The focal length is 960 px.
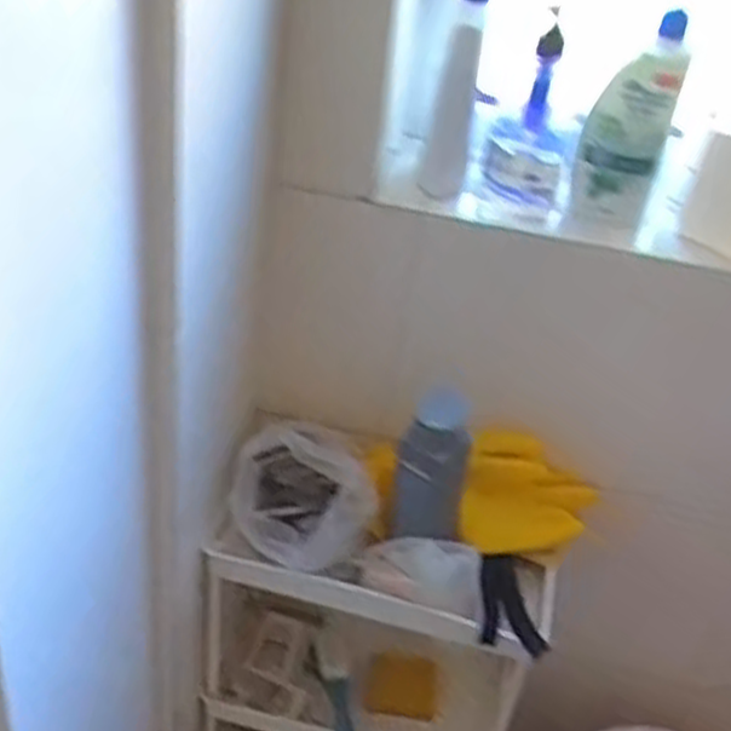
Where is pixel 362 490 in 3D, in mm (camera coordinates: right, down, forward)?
(-3, 138, 1064)

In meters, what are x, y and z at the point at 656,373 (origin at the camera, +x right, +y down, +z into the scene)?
(0.345, 0.009, 1.154)

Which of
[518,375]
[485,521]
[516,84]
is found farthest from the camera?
[518,375]

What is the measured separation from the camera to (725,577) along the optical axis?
1.31 meters

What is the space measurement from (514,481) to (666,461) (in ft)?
1.00

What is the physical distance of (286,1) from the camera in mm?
853

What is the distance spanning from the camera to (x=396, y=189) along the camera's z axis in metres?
1.01

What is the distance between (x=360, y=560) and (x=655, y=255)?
44.4cm

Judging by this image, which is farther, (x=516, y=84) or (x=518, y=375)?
(x=518, y=375)

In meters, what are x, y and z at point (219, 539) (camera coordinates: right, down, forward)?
(-0.153, 0.182, 1.015)

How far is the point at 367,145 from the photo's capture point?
3.005 feet

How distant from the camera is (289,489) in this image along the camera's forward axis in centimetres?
105.7

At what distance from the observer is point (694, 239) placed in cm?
97.8

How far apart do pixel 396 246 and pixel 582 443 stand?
1.417 ft

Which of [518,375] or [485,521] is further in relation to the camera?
[518,375]

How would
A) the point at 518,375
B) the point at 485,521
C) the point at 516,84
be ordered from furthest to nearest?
the point at 518,375, the point at 485,521, the point at 516,84

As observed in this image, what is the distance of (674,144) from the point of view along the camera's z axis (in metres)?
1.02

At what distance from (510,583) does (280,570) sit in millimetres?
240

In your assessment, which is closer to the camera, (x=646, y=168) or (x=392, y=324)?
(x=646, y=168)

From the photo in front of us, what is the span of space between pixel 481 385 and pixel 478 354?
70 millimetres

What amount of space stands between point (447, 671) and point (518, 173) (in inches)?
27.20

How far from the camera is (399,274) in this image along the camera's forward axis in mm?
1021

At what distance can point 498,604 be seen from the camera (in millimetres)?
991
